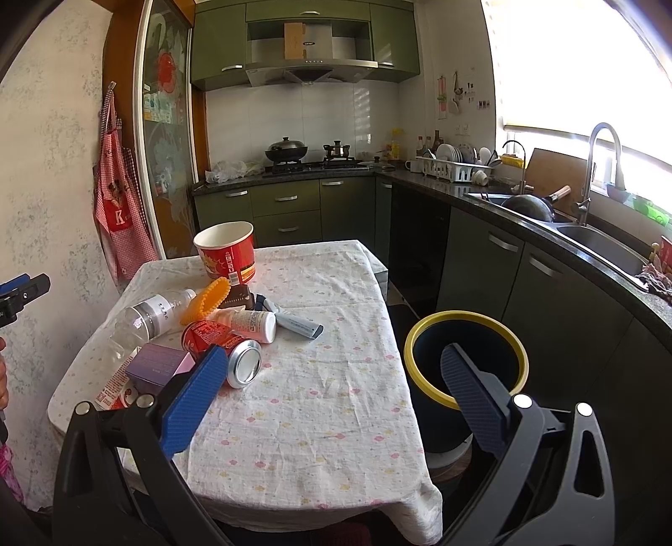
Input: What margin of depth does pixel (232, 68) have over pixel (135, 237) (centimeters)? Answer in JSON.
Output: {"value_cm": 29.5}
Input: Compare the depth of pixel (173, 119) and pixel (511, 238). Which is farther? Answer in JSON.
Output: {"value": "pixel (173, 119)"}
Input: Say whether pixel (135, 287) sits closer to the lens than pixel (501, 227) does. Answer in JSON.
Output: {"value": true}
Input: is pixel (295, 213) further away than 200 centimetres from cam
Answer in JSON.
Output: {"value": false}
Input: Let me check the distance from pixel (173, 119) to pixel (135, 287). In centimeters, please. Answer in JSON.
Output: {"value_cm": 126.4}
